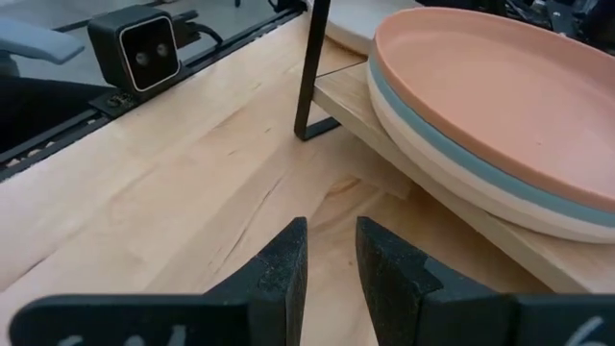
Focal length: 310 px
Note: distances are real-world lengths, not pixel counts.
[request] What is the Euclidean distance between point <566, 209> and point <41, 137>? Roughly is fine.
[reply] Best guess: 276 mm.
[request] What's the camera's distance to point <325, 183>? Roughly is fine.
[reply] Roughly 200 mm.
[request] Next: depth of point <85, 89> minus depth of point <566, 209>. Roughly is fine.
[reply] Depth difference is 101 mm.
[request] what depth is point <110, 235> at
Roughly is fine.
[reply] Roughly 153 mm.
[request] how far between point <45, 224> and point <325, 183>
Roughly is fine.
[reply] About 150 mm apart.
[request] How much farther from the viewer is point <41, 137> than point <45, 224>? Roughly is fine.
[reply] About 36 mm.
